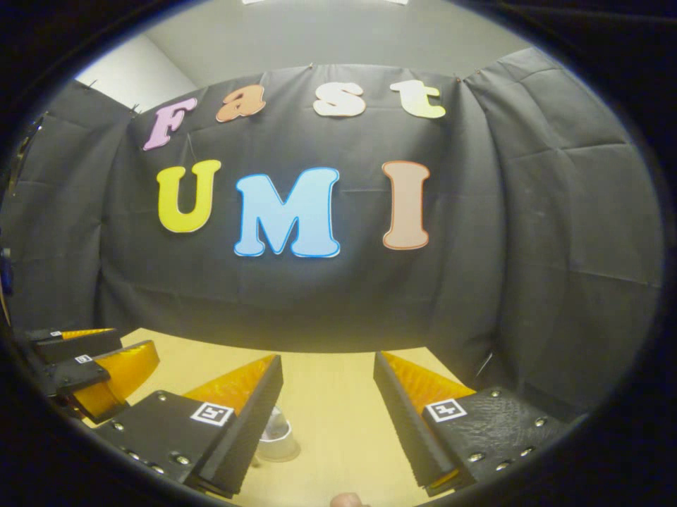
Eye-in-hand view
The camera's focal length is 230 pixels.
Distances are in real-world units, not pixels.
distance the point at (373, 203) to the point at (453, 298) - 41.3 centimeters
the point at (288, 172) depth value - 67.7 centimeters
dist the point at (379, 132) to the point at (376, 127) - 2.3 centimeters
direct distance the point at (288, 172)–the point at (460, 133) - 63.1 centimeters
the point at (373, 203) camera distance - 65.5 centimeters
